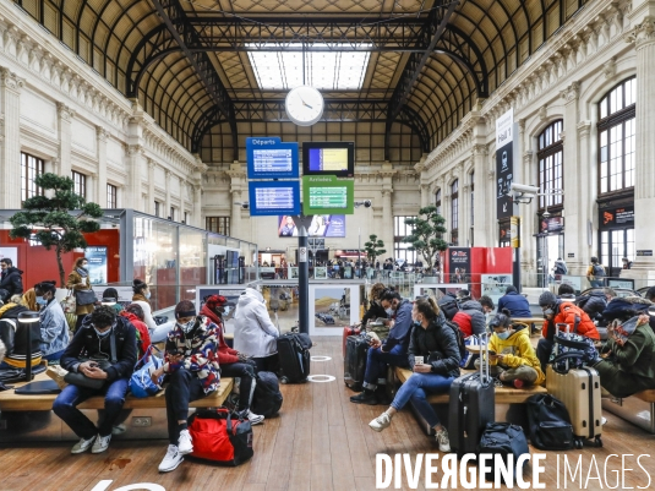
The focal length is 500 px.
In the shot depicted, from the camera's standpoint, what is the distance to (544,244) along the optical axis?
22.0 meters

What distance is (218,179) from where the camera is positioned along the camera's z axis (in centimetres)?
4399

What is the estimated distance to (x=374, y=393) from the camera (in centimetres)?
615

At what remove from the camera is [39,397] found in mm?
4661

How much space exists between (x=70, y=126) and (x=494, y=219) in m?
21.2

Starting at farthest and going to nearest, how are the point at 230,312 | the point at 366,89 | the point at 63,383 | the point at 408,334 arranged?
the point at 366,89
the point at 230,312
the point at 408,334
the point at 63,383

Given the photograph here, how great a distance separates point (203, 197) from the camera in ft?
144

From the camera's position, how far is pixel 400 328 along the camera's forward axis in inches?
232

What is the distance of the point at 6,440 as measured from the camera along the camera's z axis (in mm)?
4801

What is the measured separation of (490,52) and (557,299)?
79.3 feet

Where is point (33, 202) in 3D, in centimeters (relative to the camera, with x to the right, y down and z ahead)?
(-661, -96, 1134)

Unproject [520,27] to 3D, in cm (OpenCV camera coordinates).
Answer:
(885, -997, 2307)

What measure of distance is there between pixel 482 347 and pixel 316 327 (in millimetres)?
6565

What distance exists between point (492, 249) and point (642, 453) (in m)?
16.7

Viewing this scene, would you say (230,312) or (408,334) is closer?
(408,334)

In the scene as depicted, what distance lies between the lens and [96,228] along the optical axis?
11689 millimetres

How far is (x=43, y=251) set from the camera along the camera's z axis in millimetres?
13499

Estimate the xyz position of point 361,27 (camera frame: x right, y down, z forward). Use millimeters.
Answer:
(1808, -11498, 26612)

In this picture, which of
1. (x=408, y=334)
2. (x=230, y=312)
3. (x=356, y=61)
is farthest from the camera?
(x=356, y=61)

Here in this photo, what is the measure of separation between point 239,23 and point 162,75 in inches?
294

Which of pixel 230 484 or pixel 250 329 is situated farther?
pixel 250 329

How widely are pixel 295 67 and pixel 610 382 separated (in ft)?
103

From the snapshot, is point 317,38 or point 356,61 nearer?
point 317,38
